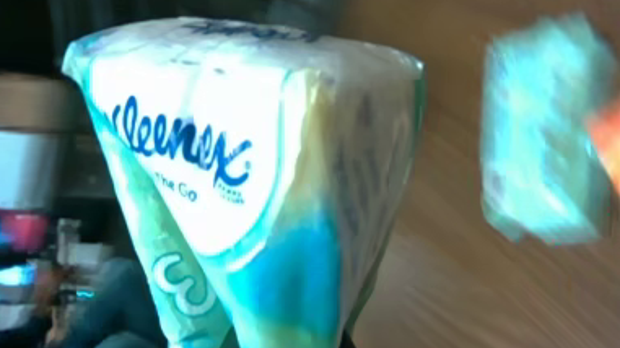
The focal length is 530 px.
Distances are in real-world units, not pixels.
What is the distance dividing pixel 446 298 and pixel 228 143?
348 millimetres

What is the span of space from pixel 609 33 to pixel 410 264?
214 millimetres

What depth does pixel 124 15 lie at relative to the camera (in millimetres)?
295

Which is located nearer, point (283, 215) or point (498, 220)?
point (283, 215)

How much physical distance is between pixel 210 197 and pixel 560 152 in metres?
0.277

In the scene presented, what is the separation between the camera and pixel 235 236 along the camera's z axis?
6.7cm

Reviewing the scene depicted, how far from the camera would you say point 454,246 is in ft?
1.262

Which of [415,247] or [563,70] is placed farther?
[415,247]

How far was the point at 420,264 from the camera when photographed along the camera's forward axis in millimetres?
412

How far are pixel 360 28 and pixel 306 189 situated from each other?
20.25 inches

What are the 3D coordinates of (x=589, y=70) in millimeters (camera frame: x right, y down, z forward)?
(156, -58, 293)

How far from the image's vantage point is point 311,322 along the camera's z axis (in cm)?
6.8

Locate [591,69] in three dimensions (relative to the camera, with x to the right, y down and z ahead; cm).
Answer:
(15.7, -5.9, 29.3)

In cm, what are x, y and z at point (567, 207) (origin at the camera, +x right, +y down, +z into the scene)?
(13.8, 1.8, 28.4)

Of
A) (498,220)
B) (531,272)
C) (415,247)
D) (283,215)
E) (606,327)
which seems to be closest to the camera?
(283,215)

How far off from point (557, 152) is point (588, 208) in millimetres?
35

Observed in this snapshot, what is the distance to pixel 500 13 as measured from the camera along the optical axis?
383 millimetres

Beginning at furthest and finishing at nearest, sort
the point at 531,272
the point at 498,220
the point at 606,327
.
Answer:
the point at 498,220 → the point at 531,272 → the point at 606,327

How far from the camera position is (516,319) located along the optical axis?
12.98 inches

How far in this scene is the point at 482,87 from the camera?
38.6cm

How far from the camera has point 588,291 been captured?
29.2 centimetres

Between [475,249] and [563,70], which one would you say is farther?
[475,249]

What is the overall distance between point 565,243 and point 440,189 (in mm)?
114
